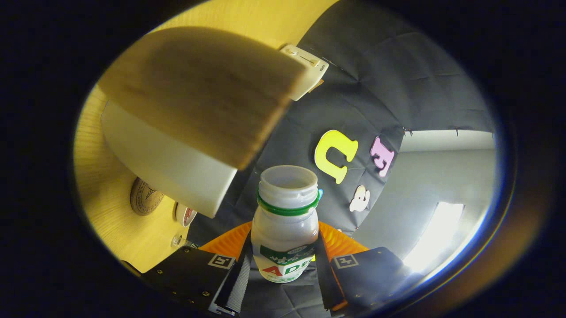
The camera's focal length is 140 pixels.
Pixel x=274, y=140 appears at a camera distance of 0.79 m.
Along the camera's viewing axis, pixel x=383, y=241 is 1.08 m out.
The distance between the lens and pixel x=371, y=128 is 1.14 m.
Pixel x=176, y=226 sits 0.25 m from the camera.
